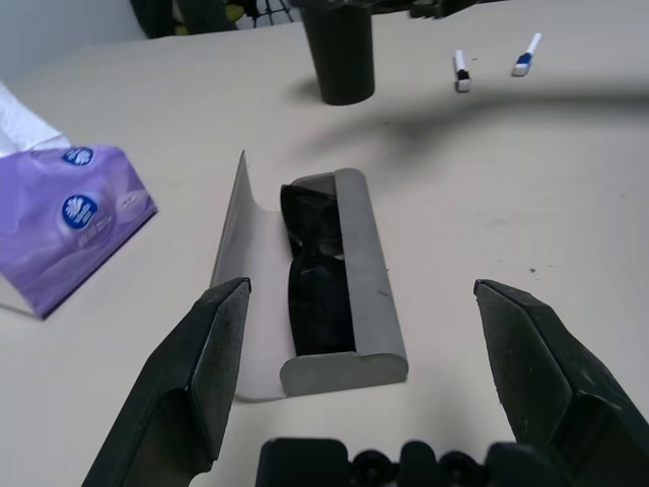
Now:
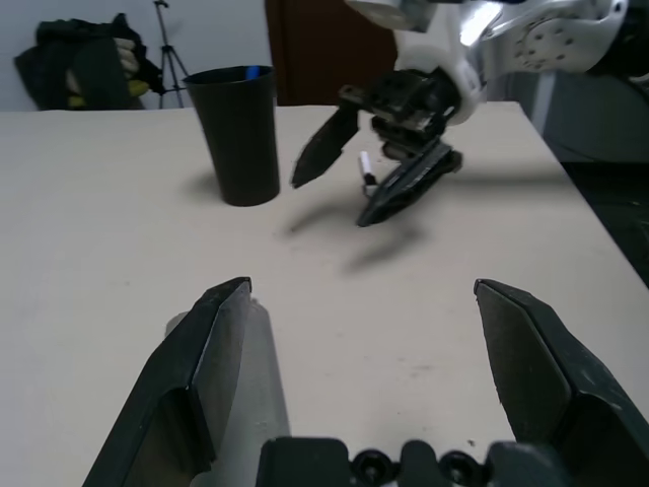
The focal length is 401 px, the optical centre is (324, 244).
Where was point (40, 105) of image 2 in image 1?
[149, 34]
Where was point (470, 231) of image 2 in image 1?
[560, 119]
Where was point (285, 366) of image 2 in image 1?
[378, 221]
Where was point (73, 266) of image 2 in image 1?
[205, 155]
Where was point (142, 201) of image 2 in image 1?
[253, 106]
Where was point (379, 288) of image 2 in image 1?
[463, 167]
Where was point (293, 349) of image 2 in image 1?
[385, 210]
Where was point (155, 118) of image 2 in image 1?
[256, 35]
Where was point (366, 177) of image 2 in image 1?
[459, 73]
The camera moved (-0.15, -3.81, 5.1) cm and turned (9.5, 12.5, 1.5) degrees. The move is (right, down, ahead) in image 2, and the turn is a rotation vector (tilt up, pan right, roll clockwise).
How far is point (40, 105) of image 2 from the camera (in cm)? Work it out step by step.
Same point in image 1: (149, 34)
Lens distortion: small
Without the rotation = (149, 34) rotated by (-9.5, -12.5, -1.5) degrees = (45, 98)
Parallax in y = 98 − 105 = -7 px, too small to triangulate
Depth ≈ 152.6 cm
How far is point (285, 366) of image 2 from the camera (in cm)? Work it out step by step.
Same point in image 1: (378, 221)
Lens distortion: small
Without the rotation = (378, 221) rotated by (-9.5, -12.5, -1.5) degrees = (290, 288)
Parallax in y = 288 − 366 = -78 px
Pixels from centre = 288 − 244 = 44 px
Depth = (focal length × move down − pixels from centre × move ahead) / parallax = (401 × (-3.81) − 44 × 5.1) / (-78) = (-1527.81 − 224.4) / (-78) = -1752.21 / (-78) = 22.5 cm
